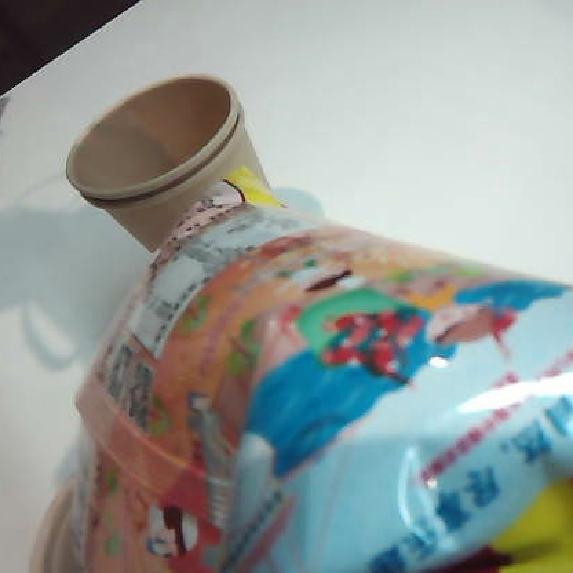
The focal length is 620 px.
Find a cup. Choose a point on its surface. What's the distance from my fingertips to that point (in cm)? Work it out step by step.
Where the fingertips would meet: pixel (304, 572), depth ≈ 9.6 cm
Cup: pixel (170, 141), depth ≈ 29.2 cm
Ahead = object depth - fingertip depth = 29.2 - 9.6 = 19.6 cm
Right of the fingertips ≈ -8.1 cm
Down from the fingertips ≈ -12.4 cm
Total distance = sqrt(ahead^2 + right^2 + down^2) = sqrt(19.6^2 + (-8.1)^2 + (-12.4)^2) = 24.6 cm
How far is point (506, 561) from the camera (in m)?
0.06
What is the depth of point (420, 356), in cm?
6.6
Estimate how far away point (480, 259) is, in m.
0.29
